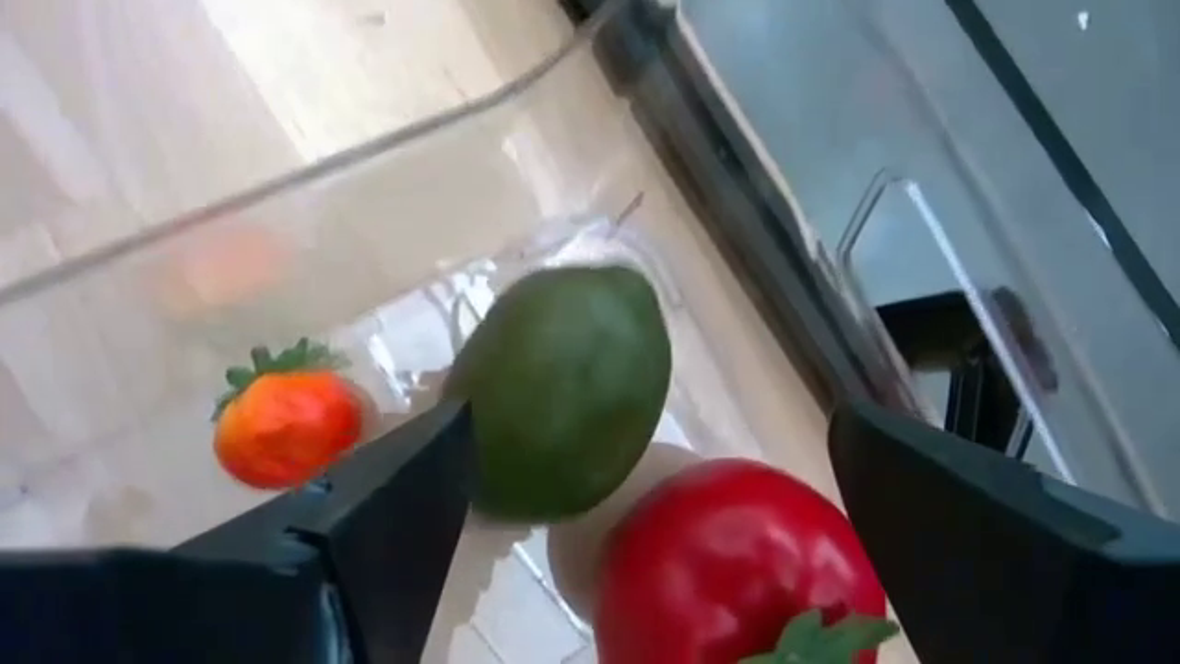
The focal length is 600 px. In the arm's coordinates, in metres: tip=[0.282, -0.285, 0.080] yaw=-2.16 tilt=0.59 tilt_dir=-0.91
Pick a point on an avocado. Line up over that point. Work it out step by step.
Avocado: pixel (559, 390)
Spot straight below the gripper: (614, 438)
Offset right in the image ≈ -0.013 m
Offset up in the image ≈ 0.009 m
Image right, in the arm's axes = (cos(yaw), sin(yaw)) = (cos(-2.16), sin(-2.16)) = (-0.556, -0.831)
Image up, in the arm's axes = (-sin(yaw), cos(yaw)) = (0.831, -0.556)
Move = offset right × image right + offset up × image up = -0.013 × (-0.556, -0.831) + 0.009 × (0.831, -0.556) = (0.015, 0.006) m
Target = tip + move = (0.282, -0.285) + (0.015, 0.006) = (0.297, -0.279) m
Length of the move = √(0.015² + 0.006²) = 0.016 m
Lined up already (within 0.02 m)? 0.016 < 0.02, so yes
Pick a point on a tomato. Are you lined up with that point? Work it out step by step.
Tomato: pixel (727, 565)
Spot straight below the gripper: (614, 438)
Offset right in the image ≈ 0.019 m
Offset up in the image ≈ -0.025 m
Image right, in the arm's axes = (cos(yaw), sin(yaw)) = (cos(-2.16), sin(-2.16)) = (-0.556, -0.831)
Image up, in the arm's axes = (-sin(yaw), cos(yaw)) = (0.831, -0.556)
Move = offset right × image right + offset up × image up = 0.019 × (-0.556, -0.831) + (-0.025) × (0.831, -0.556) = (-0.031, -0.002) m
Target = tip + move = (0.282, -0.285) + (-0.031, -0.002) = (0.251, -0.287) m
Length of the move = √((-0.031)² + (-0.002)²) = 0.031 m
Lined up (within 0.02 m)? 0.031 ≥ 0.02, so no
